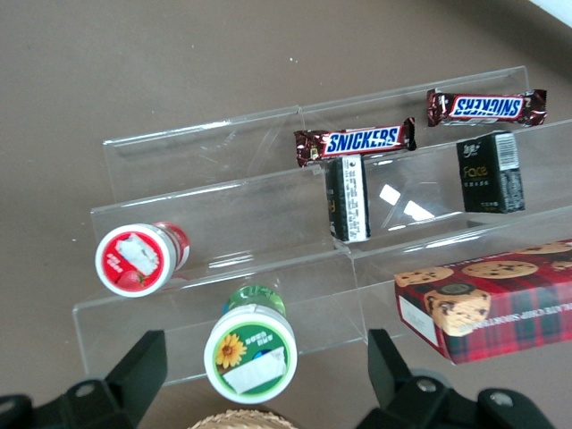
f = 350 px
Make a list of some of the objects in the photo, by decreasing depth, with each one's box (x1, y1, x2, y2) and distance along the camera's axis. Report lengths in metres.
- clear acrylic display rack: [73, 67, 572, 383]; 0.430 m
- Snickers candy bar: [426, 89, 547, 127]; 0.409 m
- Snickers candy bar: [294, 117, 416, 167]; 0.400 m
- small black box: [457, 131, 525, 214]; 0.309 m
- Snickers candy bar: [325, 155, 370, 243]; 0.295 m
- red white plastic jar: [95, 223, 189, 298]; 0.254 m
- red plaid cookie box: [395, 239, 572, 364]; 0.213 m
- green white plastic jar: [204, 285, 298, 404]; 0.199 m

